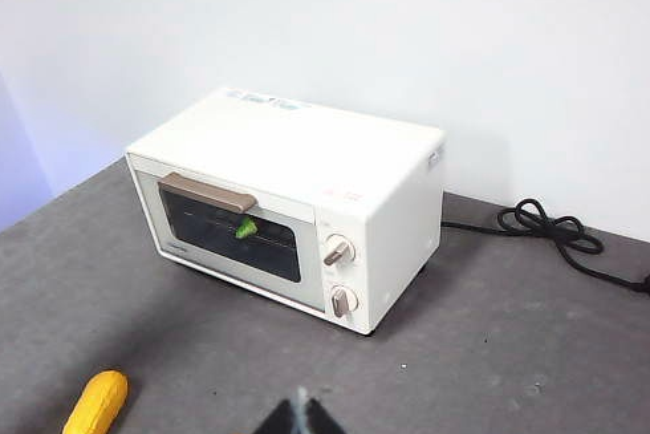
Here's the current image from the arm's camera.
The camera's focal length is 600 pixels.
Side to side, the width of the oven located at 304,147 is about 0.266 m.
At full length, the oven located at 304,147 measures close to 0.424 m.
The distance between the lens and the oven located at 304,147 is 0.728 m.
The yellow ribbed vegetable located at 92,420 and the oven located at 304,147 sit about 0.401 m from each other.
